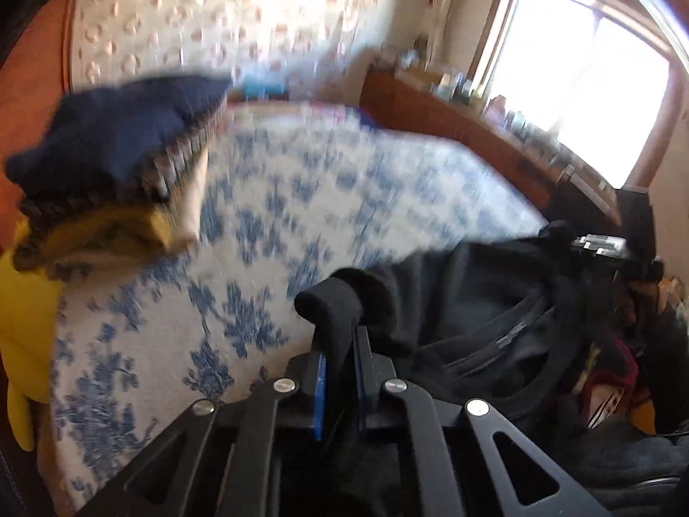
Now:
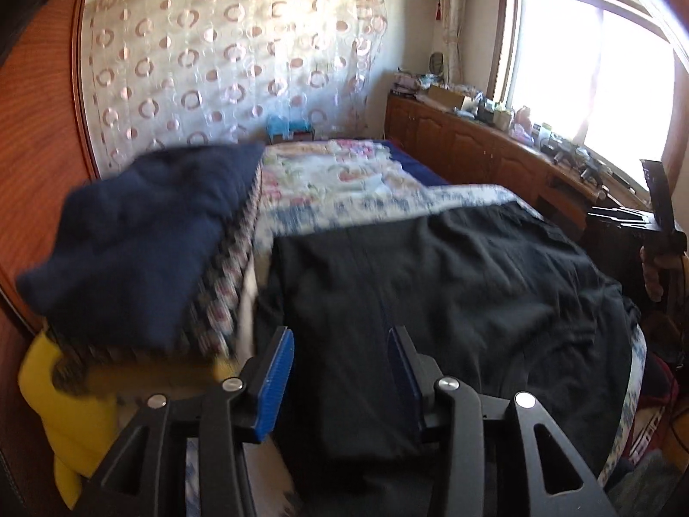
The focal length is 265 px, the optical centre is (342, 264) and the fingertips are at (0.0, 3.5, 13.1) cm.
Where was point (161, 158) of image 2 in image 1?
[145, 82]
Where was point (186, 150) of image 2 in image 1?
[168, 76]
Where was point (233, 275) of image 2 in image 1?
[184, 147]
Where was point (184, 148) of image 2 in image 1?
[166, 75]
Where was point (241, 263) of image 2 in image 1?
[194, 146]
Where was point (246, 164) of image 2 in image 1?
[215, 87]
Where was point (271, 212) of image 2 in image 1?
[230, 136]
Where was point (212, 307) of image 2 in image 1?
[160, 159]
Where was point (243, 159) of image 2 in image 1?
[211, 84]
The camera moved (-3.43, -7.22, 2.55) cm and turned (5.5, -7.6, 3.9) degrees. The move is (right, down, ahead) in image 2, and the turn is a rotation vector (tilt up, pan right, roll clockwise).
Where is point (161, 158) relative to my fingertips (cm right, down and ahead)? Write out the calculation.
In image 1: (145, 82)
Lens distortion: too large to triangulate
Depth ≈ 21.9 cm
Right of the camera ≈ -19.5 cm
Down from the camera ≈ -11.4 cm
Offset = (right, down, depth) - fingertips = (-19.5, -11.4, 21.9) - (0.0, 3.5, 13.1) = (-19.5, -14.9, 8.8) cm
Between the fingers? no
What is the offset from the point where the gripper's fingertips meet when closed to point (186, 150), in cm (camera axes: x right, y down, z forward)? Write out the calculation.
In image 1: (168, 76)
Lens distortion: too large to triangulate
Depth ≈ 22.5 cm
Right of the camera ≈ -16.5 cm
Down from the camera ≈ -12.1 cm
Offset = (right, down, depth) - fingertips = (-16.5, -12.1, 22.5) - (0.0, 3.5, 13.1) = (-16.5, -15.6, 9.4) cm
Between the fingers? no
